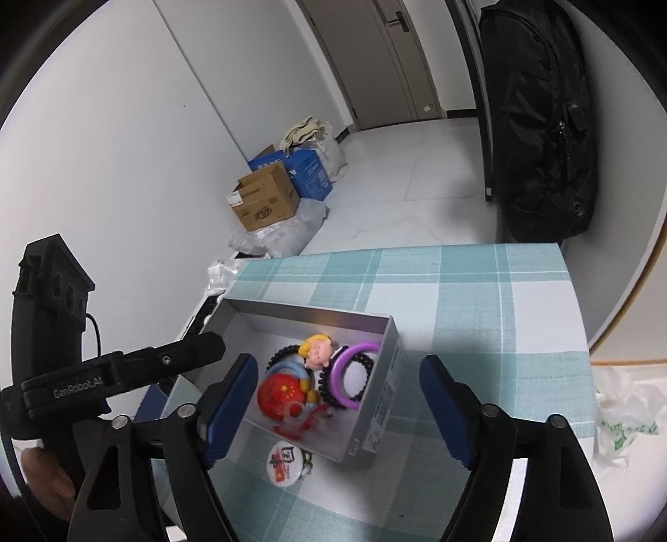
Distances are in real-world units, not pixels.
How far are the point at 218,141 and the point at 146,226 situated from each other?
1.826ft

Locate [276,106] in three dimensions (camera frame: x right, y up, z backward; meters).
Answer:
(-0.415, 1.182, -1.321)

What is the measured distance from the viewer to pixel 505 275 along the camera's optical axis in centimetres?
21.2

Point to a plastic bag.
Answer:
[625, 421]

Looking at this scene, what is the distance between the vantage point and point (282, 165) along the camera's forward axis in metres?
1.08

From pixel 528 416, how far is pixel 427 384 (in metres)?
0.11

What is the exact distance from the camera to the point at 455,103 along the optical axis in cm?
162.9

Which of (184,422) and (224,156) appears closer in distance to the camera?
(184,422)

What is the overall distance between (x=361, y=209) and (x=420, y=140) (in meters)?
0.91

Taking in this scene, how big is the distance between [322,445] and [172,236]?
3.408ft

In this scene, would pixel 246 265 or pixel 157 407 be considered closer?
pixel 246 265

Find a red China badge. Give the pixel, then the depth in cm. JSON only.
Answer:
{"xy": [279, 396], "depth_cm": 20.1}

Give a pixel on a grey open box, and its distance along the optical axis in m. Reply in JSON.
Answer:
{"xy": [375, 400], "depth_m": 0.146}

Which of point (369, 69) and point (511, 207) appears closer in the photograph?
point (511, 207)

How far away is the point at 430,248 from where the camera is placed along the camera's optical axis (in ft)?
0.91

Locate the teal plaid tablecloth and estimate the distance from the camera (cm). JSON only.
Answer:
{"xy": [459, 292], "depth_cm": 22.5}

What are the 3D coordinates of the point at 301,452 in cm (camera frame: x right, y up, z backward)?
(-3.0, -12.6, -16.7)

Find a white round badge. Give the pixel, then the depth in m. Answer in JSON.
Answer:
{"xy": [284, 457], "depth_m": 0.169}

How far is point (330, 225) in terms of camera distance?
1179 mm

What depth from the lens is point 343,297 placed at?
278 millimetres

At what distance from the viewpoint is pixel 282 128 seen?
1.40 m

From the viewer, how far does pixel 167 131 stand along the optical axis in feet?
2.47

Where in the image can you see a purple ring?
(348, 375)
